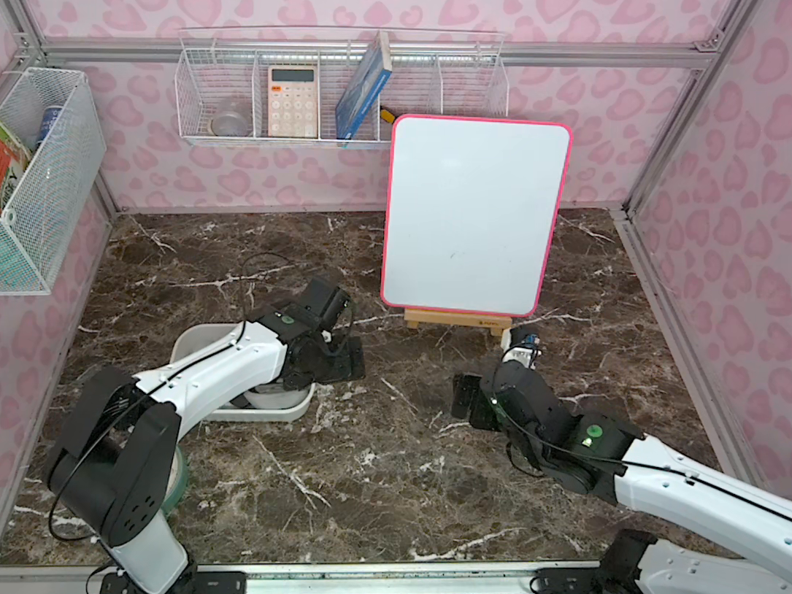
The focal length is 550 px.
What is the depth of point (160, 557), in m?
0.600
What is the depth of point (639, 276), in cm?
112.5
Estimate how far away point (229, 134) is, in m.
0.988
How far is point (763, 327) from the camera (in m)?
0.905
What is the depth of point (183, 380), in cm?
51.8
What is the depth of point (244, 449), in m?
0.892
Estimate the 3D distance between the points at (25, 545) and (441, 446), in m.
0.645
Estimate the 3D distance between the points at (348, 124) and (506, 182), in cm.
28.7
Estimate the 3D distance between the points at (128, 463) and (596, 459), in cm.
45.2
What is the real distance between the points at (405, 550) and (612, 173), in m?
0.895
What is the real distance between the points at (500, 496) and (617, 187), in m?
0.766
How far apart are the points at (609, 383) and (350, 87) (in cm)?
69.7
